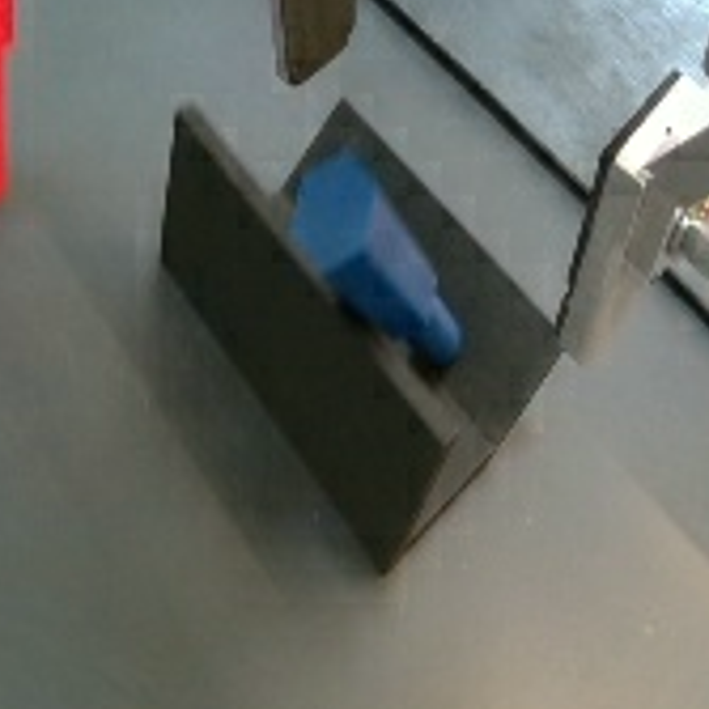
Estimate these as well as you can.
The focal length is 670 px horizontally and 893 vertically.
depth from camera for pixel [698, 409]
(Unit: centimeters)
roughly 30.1 cm
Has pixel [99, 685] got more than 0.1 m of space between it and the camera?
yep
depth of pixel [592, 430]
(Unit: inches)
roughly 10.6 in
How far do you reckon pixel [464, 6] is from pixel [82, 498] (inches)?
roughly 13.0 in
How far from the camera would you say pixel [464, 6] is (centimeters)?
roughly 41.2 cm
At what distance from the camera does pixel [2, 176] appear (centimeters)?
roughly 23.4 cm
